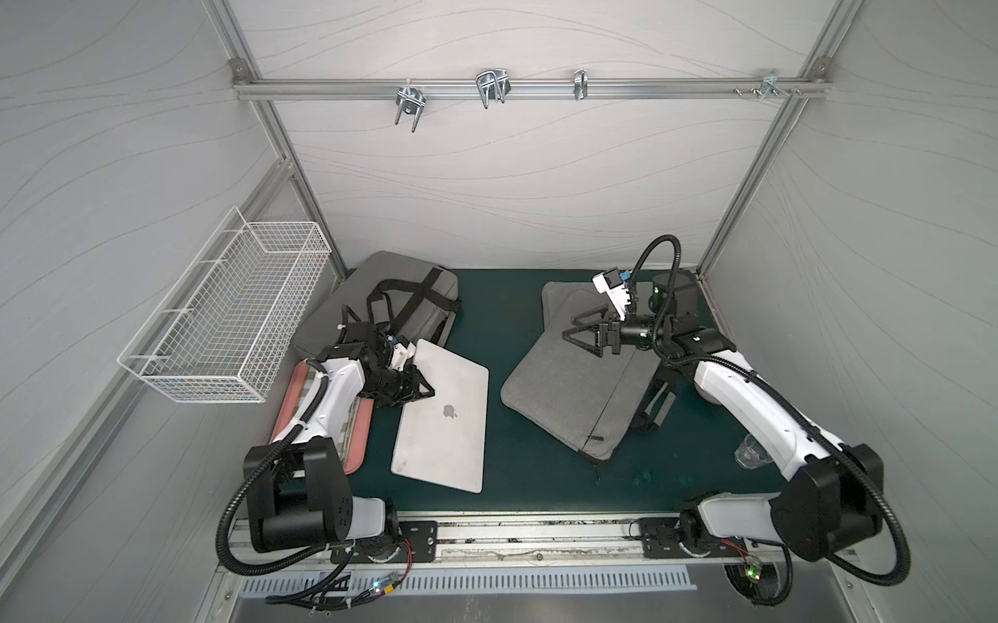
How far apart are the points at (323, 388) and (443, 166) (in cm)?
64.9
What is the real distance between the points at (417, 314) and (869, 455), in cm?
93.1
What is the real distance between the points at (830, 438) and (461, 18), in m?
0.903
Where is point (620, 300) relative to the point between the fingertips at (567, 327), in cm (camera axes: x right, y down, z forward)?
8.6, -5.1, -5.8
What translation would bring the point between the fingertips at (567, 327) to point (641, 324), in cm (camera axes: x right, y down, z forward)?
12.0, -0.9, -6.8
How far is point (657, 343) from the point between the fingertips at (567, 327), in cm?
17.4
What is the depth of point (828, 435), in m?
0.449
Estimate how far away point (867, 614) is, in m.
0.689
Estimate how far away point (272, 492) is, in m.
0.421
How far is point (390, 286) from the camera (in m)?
1.110
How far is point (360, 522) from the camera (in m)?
0.566
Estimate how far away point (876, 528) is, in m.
0.432
